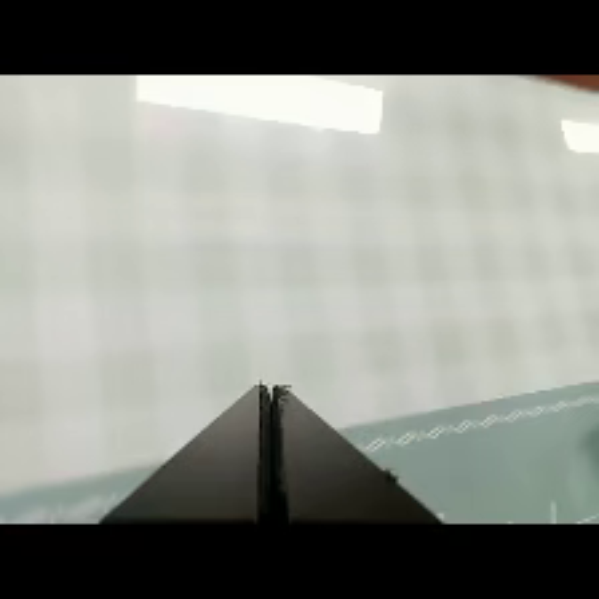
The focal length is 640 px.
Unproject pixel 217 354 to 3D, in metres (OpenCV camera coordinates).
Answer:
(-0.047, 0.034, 0.490)

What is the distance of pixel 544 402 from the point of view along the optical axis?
2.121 ft

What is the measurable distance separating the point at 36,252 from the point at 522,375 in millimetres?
469

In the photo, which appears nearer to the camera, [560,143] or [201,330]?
[201,330]

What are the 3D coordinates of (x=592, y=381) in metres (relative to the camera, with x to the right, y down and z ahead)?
(0.337, 0.077, 0.692)

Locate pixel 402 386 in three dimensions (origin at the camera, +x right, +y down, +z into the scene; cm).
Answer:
(10.9, 6.8, 56.7)

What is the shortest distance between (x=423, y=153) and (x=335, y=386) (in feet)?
0.87

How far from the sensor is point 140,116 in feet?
1.65

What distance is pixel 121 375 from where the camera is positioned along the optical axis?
45.1 centimetres

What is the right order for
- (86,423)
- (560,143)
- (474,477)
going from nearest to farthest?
(86,423), (474,477), (560,143)

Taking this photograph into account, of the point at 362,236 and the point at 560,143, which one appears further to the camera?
the point at 560,143

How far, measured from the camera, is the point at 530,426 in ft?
2.06

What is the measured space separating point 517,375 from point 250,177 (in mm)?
330

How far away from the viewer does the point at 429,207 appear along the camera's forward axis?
632 mm

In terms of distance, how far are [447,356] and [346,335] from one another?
4.49 inches

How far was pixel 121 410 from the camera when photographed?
0.45 meters

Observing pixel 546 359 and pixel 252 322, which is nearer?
pixel 252 322

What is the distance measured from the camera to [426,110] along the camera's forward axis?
0.66 m

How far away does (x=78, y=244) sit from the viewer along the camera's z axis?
0.46 meters

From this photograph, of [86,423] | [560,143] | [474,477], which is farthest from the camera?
[560,143]

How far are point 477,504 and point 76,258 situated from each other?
40.0cm

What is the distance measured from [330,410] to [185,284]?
0.16 meters

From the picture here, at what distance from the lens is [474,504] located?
570mm
